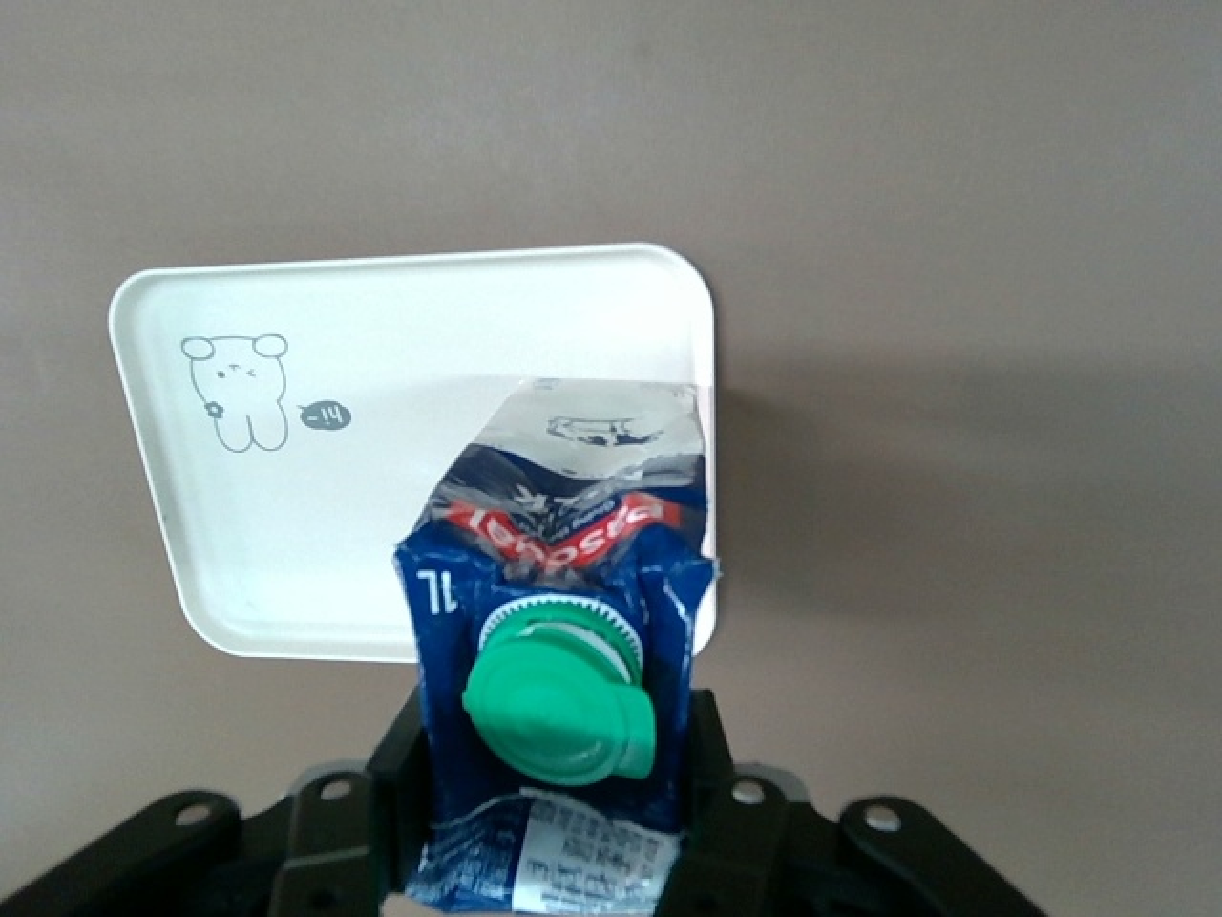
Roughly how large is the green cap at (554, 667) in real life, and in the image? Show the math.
Actual size ≈ 3.1 cm
Endpoints: (546, 594), (567, 784)
Size in the image = √((567 - 546)² + (784 - 594)²) = 191 px
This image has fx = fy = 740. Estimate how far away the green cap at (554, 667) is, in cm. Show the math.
Depth = focal length × actual size / size in the image = 740 × 3.1 / 191 = 12.0 cm
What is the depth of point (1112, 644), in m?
0.37
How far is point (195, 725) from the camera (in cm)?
46.2
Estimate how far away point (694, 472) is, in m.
0.15
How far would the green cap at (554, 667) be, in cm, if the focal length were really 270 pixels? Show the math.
Depth = focal length × actual size / size in the image = 270 × 3.1 / 191 = 4.4 cm
